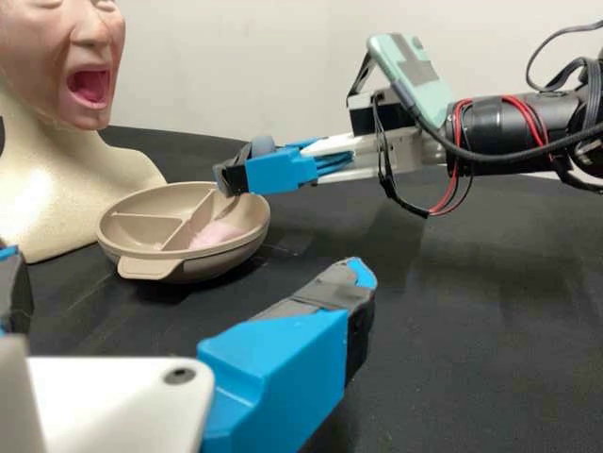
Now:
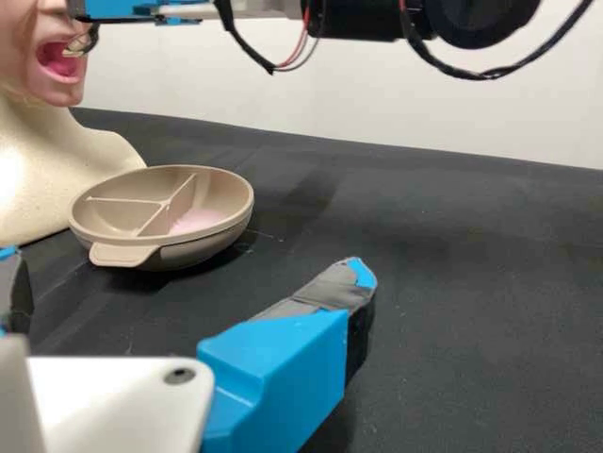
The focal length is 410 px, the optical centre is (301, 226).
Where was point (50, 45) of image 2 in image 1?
[80, 74]
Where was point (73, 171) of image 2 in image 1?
[98, 188]
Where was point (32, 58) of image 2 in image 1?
[63, 85]
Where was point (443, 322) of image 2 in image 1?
[452, 333]
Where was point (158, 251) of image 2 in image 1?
[181, 265]
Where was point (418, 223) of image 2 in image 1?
[428, 237]
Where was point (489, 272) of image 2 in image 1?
[497, 285]
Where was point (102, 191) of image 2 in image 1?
[126, 207]
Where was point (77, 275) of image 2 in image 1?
[104, 286]
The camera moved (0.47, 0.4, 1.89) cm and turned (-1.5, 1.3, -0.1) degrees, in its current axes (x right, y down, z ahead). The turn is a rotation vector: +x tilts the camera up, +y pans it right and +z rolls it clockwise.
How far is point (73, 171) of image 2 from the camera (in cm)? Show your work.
Same point in image 1: (98, 188)
Lens distortion: small
Corrected for the turn = (98, 188) rotated by (1.5, -1.3, 0.1) degrees = (86, 176)
Disparity in x = 86 − 73 = 13 px
Pixels from centre = 86 − 301 = -215 px
Depth = (focal length × move right − pixels from centre × move ahead) ÷ disparity = (410 × 0.47 − (-215) × 1.89) ÷ 13 = (192.7 − (-406.35)) ÷ 13 = 599.05 ÷ 13 = 46.1 cm
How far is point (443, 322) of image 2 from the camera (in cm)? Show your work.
Same point in image 1: (452, 333)
Lens distortion: small
Corrected for the turn = (452, 333) rotated by (1.5, -1.3, 0.1) degrees = (440, 321)
Disparity in x = 440 − 443 = -3 px, too small to triangulate
Estimated depth ≈ 32.3 cm
